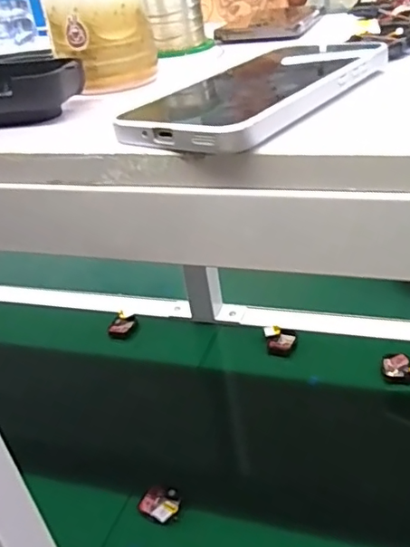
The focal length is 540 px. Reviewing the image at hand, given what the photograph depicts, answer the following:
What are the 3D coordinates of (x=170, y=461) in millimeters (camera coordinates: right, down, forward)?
(-53, 306, 886)

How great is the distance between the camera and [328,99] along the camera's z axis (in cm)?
26.5

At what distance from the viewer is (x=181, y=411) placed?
89.0 cm

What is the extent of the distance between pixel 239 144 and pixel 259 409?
0.73 metres

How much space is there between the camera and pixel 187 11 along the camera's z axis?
17.47 inches

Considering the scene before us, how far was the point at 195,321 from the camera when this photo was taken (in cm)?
82.8

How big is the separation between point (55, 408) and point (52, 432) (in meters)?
0.04

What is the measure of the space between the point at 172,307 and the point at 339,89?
62.4 cm

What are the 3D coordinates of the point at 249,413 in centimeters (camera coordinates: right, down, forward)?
(7.7, 23.2, 89.2)

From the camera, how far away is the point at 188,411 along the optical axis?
89.2 centimetres

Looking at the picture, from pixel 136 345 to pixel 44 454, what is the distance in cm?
22.4

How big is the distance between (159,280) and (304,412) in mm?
326

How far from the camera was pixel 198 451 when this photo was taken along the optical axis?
2.916 ft

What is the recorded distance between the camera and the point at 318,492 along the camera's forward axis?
0.85m

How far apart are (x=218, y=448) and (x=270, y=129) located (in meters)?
0.75

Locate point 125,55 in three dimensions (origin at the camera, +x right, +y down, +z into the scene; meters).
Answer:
(-0.049, -0.137, 0.344)

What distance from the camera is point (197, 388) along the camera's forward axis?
0.89 metres

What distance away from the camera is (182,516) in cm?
54.6
